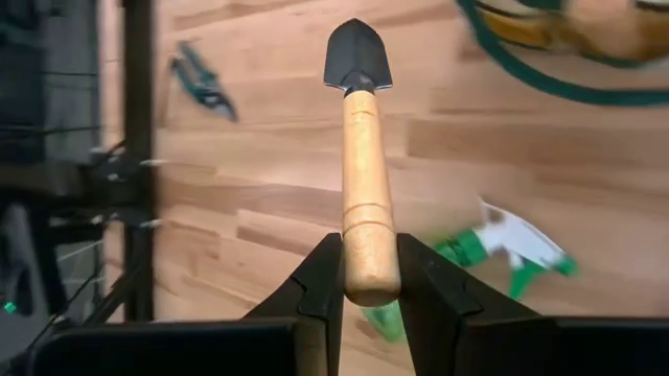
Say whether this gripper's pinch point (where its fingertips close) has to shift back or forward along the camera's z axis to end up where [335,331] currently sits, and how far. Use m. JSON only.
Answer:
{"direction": "back", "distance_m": 0.039}

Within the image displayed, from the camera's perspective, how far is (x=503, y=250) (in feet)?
1.005

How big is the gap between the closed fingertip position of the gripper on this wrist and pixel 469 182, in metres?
0.239

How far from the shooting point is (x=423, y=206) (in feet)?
1.132

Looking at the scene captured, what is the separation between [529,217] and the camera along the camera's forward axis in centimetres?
29.5

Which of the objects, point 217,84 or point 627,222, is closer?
point 627,222

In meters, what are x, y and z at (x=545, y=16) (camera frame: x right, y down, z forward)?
(0.169, -0.144, 0.279)

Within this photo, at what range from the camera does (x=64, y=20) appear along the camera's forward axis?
258.1 centimetres

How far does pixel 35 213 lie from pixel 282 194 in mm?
338

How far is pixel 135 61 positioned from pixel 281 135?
0.357 metres

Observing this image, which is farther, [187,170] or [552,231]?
[187,170]

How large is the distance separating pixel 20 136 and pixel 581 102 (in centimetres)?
356.6

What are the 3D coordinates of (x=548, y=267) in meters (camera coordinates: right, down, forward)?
(0.168, 0.064, 0.272)

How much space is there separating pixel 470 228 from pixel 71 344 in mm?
326

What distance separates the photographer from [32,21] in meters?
2.790

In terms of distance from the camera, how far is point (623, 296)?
0.863ft

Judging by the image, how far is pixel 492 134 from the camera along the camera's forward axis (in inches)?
12.04

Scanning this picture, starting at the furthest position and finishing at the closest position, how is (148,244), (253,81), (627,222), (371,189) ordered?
(148,244) > (253,81) > (627,222) > (371,189)

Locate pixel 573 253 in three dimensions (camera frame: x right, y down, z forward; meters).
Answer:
(0.193, 0.054, 0.279)

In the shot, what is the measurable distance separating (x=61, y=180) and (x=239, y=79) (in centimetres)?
29.3

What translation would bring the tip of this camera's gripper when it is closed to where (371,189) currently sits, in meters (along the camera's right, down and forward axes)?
(0.000, -0.018, 0.003)

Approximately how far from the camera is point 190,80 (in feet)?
1.707

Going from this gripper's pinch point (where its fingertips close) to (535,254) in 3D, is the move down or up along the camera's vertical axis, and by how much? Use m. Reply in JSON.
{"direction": "down", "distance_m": 0.035}

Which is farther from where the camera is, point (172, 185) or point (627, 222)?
point (172, 185)

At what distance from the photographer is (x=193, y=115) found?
53.2 centimetres

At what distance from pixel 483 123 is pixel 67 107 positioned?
3256mm

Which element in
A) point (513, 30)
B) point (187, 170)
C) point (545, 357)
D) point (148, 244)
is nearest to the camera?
point (545, 357)
